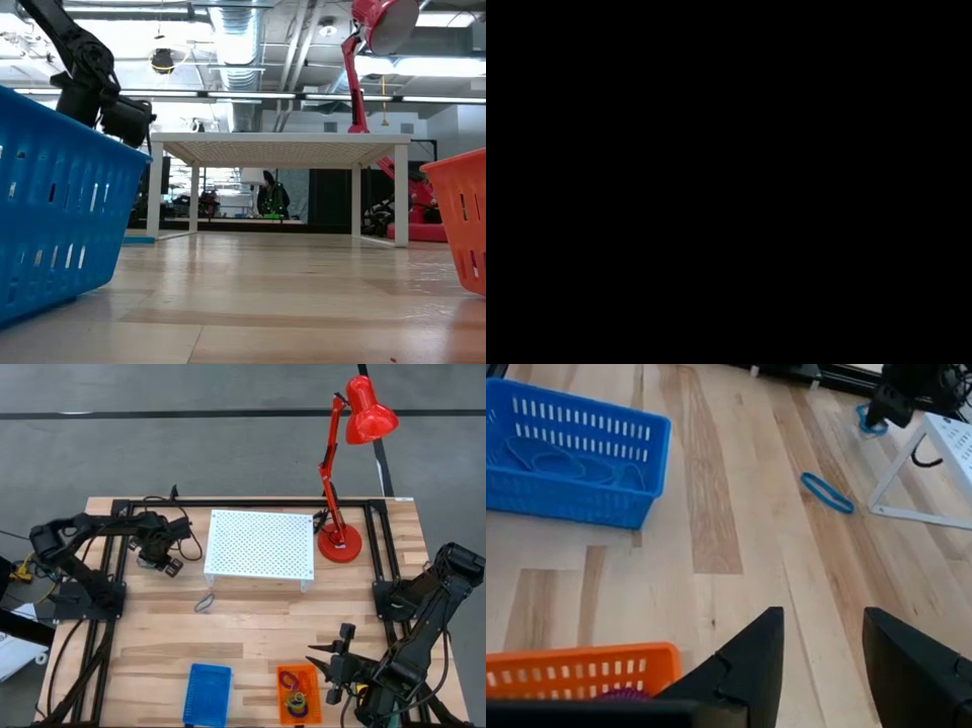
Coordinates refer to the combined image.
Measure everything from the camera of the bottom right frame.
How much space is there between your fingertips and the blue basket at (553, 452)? 0.374 m from the fingertips.
